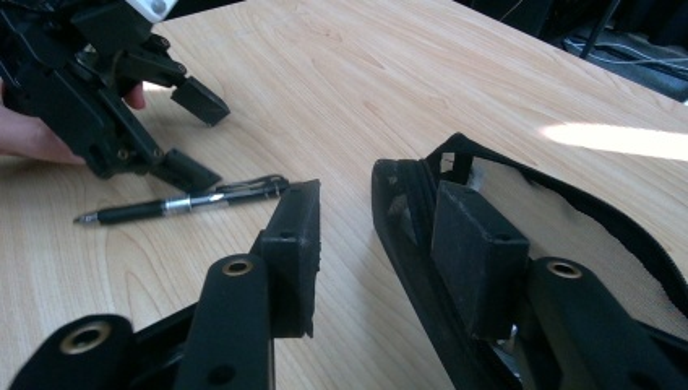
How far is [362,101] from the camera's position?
0.327 m

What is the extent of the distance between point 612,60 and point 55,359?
2.031 m

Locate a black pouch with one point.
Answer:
(584, 236)

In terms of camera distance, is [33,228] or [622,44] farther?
[622,44]

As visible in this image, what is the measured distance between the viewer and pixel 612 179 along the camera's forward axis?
0.270 metres

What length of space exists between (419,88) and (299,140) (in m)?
0.135

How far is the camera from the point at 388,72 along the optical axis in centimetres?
36.0

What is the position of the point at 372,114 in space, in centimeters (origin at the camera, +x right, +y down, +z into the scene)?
(2.6, -7.1, 31.4)

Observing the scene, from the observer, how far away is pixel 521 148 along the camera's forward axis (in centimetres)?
29.0

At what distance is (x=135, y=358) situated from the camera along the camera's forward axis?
0.190 feet

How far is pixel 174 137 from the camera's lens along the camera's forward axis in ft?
0.947

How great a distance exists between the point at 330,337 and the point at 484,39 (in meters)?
0.381

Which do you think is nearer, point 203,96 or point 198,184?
point 198,184

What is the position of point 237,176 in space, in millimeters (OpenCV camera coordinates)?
(-78, -13, 262)

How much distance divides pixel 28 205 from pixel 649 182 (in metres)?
0.451

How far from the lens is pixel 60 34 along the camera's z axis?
0.186m

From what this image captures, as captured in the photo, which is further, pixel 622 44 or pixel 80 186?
pixel 622 44

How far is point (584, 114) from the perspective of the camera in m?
0.323
